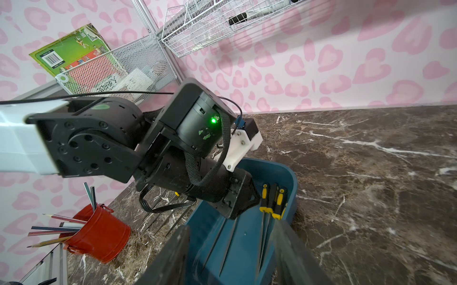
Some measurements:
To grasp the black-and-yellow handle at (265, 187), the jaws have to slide right.
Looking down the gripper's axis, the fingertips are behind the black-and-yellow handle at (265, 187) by 0.206 m.
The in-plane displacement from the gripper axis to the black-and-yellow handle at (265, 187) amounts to 0.077 m right and 0.145 m down.
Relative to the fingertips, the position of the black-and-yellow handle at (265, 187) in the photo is higher.
